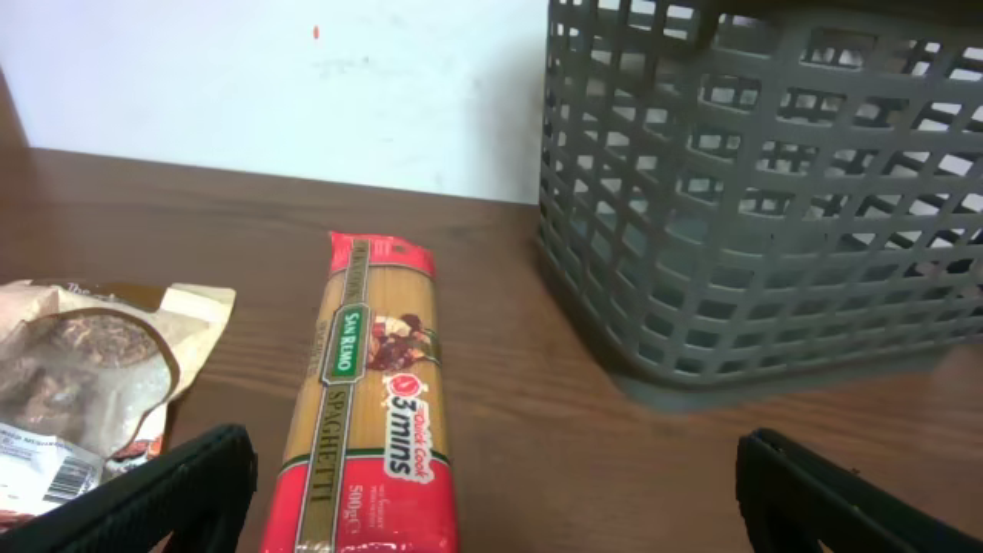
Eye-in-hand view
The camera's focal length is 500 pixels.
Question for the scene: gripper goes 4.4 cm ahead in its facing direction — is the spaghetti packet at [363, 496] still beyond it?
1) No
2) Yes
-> 2
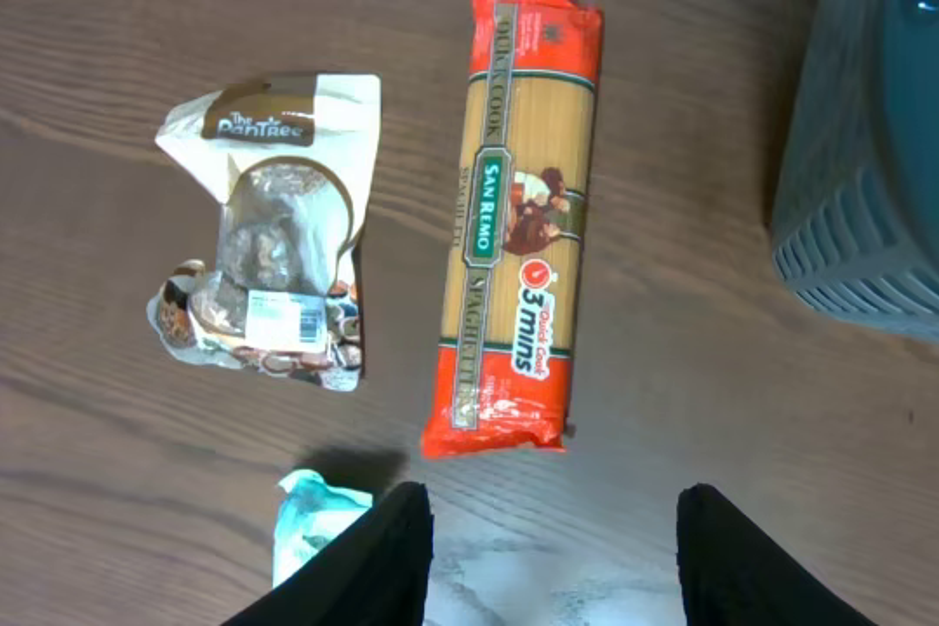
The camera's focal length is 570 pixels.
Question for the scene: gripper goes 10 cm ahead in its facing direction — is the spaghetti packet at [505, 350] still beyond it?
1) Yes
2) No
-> 1
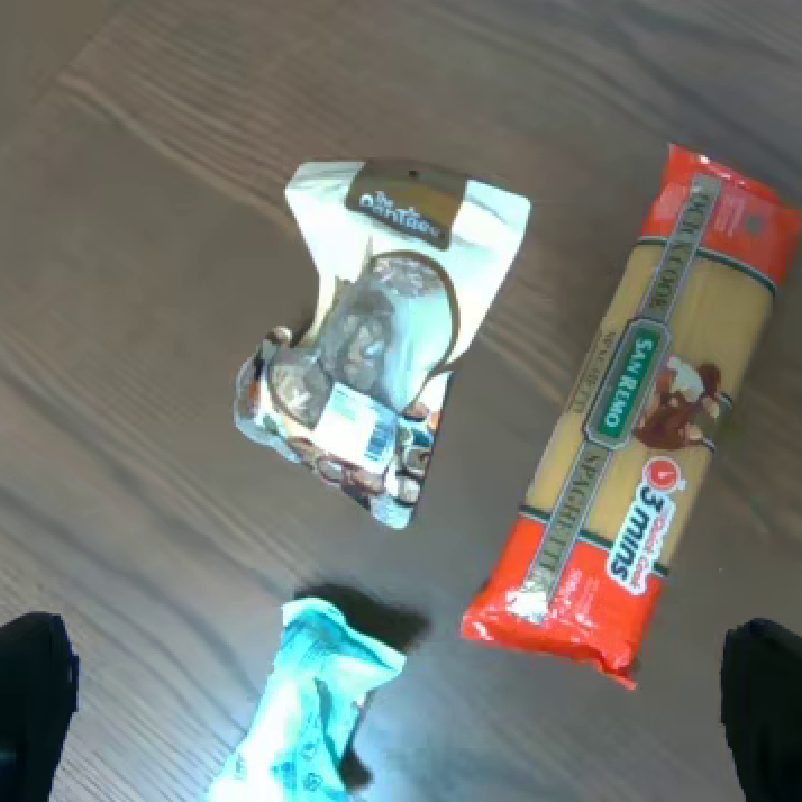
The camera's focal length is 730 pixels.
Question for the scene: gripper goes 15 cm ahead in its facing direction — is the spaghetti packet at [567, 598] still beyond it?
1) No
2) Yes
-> 2
